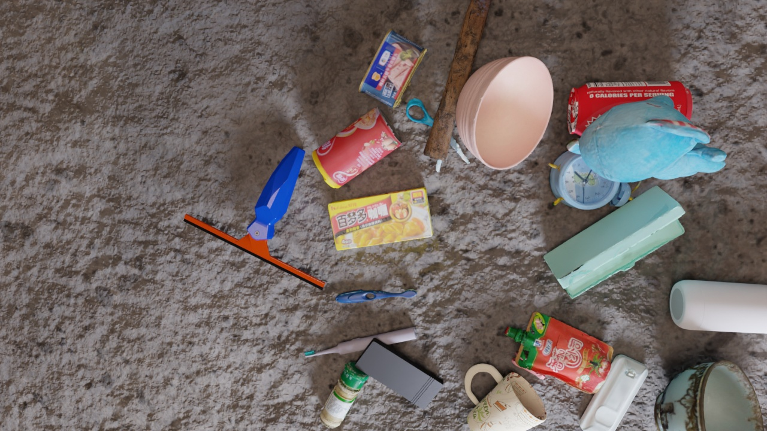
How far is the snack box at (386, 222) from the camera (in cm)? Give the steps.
Edge pixels: (331, 227), (429, 211)
Actual span ≈ 15.2 cm
Span in pixels = √((429 − 331)² + (227 − 211)²) = 99 px
Focal length ≈ 550 px
Distance from the camera = focal length × actual span ÷ span in pixels = 550 × 15.2 ÷ 99 = 84.4 cm
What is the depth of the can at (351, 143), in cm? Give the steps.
Edge pixels: (319, 172), (389, 125)
Actual span ≈ 12.4 cm
Span in pixels = √((389 − 319)² + (172 − 125)²) = 84 px
Distance from the camera = focal length × actual span ÷ span in pixels = 550 × 12.4 ÷ 84 = 81.2 cm
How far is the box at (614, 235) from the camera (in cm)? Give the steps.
Edge pixels: (557, 280), (679, 203)
Actual span ≈ 20.4 cm
Span in pixels = √((679 − 557)² + (280 − 203)²) = 144 px
Distance from the camera = focal length × actual span ÷ span in pixels = 550 × 20.4 ÷ 144 = 77.9 cm
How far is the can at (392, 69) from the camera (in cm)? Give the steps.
Edge pixels: (408, 39), (377, 100)
Actual span ≈ 9.7 cm
Span in pixels = √((408 − 377)² + (100 − 39)²) = 68 px
Distance from the camera = focal length × actual span ÷ span in pixels = 550 × 9.7 ÷ 68 = 78.5 cm
